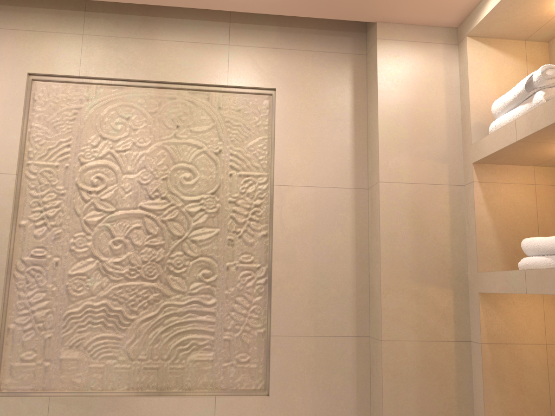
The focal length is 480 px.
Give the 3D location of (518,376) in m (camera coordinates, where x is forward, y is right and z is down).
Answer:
(1.85, 0.93, 0.65)

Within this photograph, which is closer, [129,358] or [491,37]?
[129,358]

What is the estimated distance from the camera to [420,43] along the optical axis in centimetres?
212

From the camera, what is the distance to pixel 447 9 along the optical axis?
2011mm

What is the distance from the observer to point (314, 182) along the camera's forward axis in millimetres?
2120

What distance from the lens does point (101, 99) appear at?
2101mm

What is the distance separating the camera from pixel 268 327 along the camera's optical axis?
2.01 m

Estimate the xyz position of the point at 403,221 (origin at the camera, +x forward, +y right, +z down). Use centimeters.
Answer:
(198, 52, 5)

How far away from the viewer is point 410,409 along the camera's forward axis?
1859 millimetres

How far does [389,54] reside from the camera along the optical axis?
6.87 ft

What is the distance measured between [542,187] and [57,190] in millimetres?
2024

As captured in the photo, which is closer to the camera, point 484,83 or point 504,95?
point 504,95

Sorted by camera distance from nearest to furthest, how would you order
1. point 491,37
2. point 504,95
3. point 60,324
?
point 504,95 → point 60,324 → point 491,37

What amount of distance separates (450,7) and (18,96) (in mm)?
1852

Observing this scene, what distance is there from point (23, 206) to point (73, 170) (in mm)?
249

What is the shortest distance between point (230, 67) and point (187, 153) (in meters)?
0.44

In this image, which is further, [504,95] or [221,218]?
[221,218]

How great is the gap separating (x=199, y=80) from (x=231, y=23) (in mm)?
314

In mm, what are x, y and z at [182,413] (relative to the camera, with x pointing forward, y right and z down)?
(1908, -378, 816)

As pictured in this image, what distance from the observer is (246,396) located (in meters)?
1.95

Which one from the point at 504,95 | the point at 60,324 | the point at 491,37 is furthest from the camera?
the point at 491,37

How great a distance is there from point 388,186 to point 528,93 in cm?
61

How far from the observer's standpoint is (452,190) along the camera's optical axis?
2.02 m
